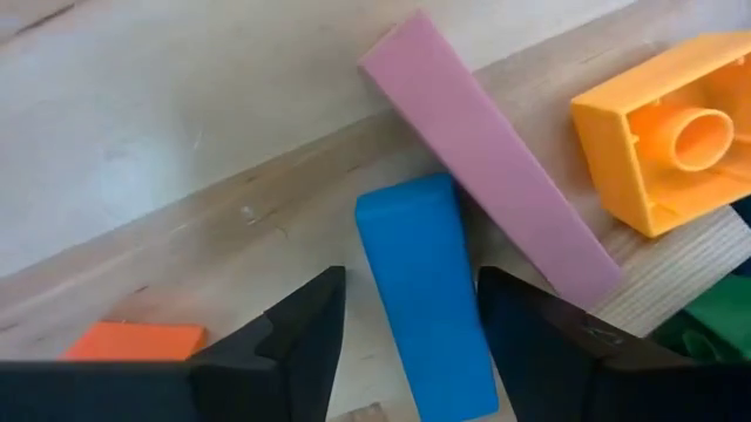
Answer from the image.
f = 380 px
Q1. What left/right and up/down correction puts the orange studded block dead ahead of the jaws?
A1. About 5.0 centimetres right and 4.9 centimetres up.

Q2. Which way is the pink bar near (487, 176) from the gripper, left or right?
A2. My answer: right.

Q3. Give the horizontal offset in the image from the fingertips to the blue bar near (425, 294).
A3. Probably 0.2 centimetres right.

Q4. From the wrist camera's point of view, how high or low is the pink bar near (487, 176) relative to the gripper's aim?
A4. About 3.5 centimetres up.

